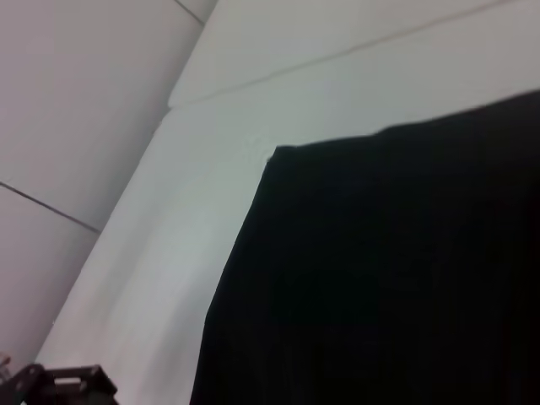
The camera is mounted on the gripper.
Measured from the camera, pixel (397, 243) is 32.8 centimeters away.
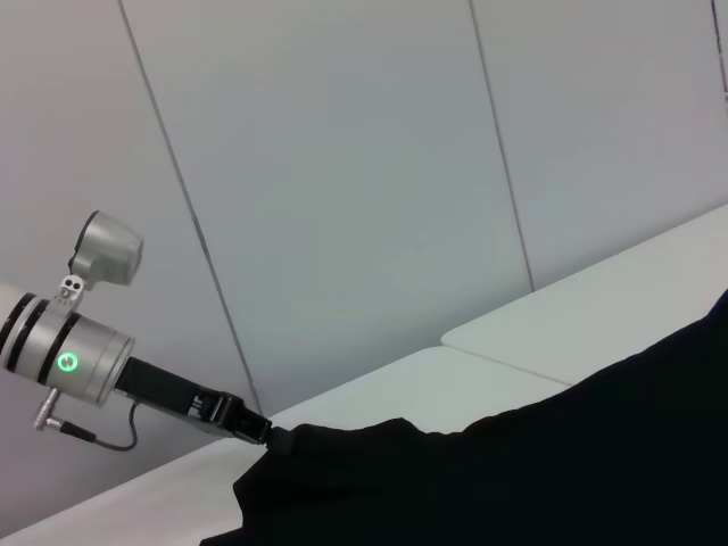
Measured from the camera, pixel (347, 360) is 86.1 centimeters away.
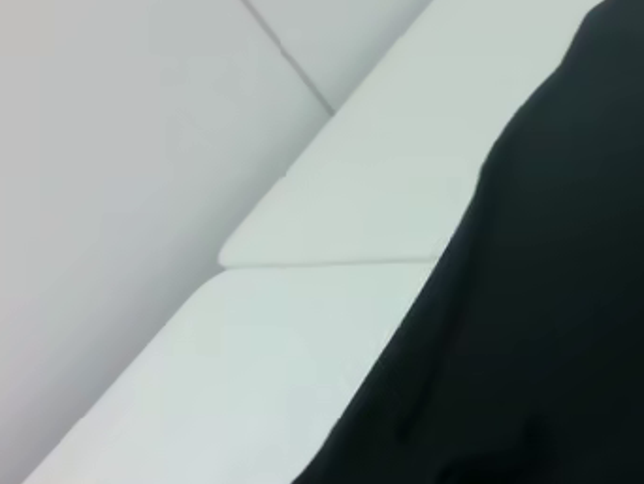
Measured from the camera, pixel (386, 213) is 70.7 centimeters away.
